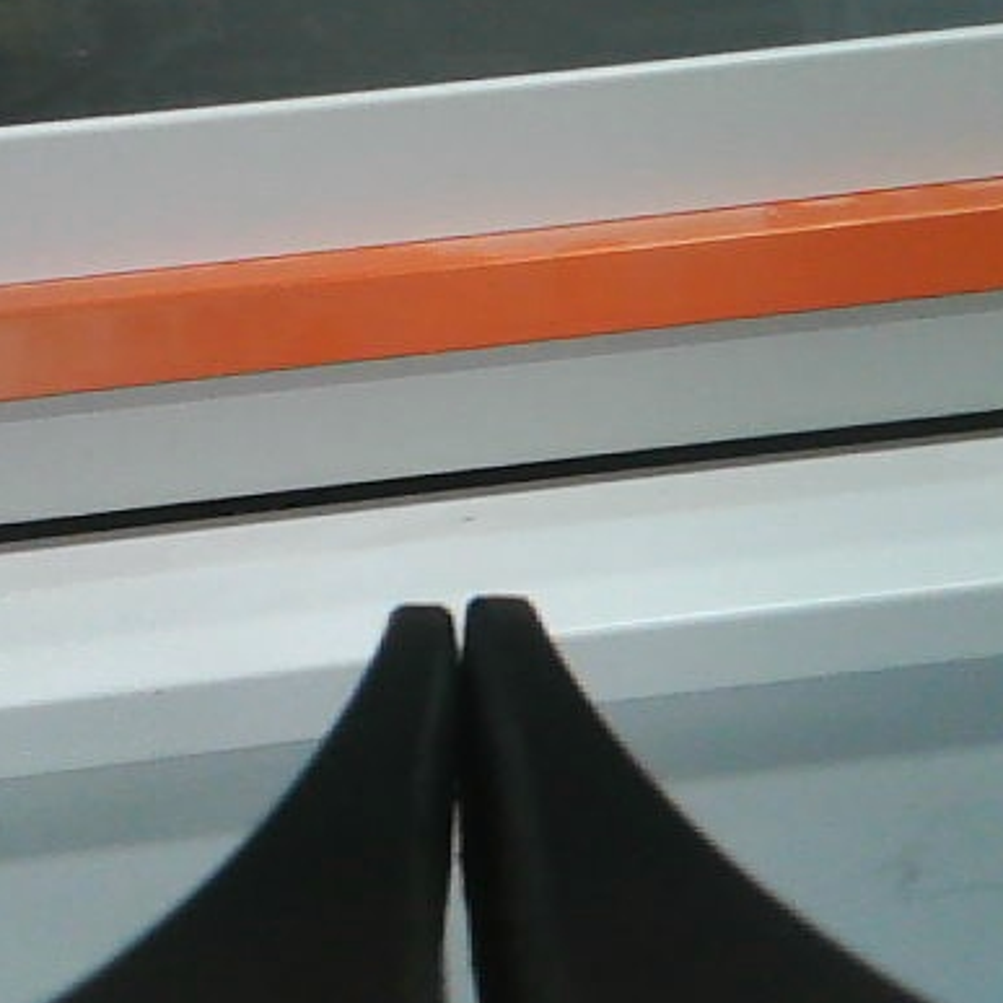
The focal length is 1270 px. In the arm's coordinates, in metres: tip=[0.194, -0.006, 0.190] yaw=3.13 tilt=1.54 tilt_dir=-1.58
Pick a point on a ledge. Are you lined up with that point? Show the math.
Ledge: at (905, 540)
Going straight down, the gripper lands at: (489, 960)
Offset right in the image ≈ 0.099 m
Offset up in the image ≈ 0.157 m
Image right, in the arm's axes = (cos(yaw), sin(yaw)) = (cos(3.13), sin(3.13)) = (-1.000, 0.012)
Image up, in the arm's axes = (-sin(yaw), cos(yaw)) = (-0.012, -1.000)
Move = offset right * image right + offset up * image up = 0.099 * (-1.000, 0.012) + 0.157 * (-0.012, -1.000) = (-0.101, -0.156) m
Target = tip + move = (0.194, -0.006) + (-0.101, -0.156) = (0.093, -0.162) m
Length of the move = sqrt((-0.101)^2 + (-0.156)^2) = 0.186 m
Lined up (within 0.02 m)? 0.186 >= 0.02, so no
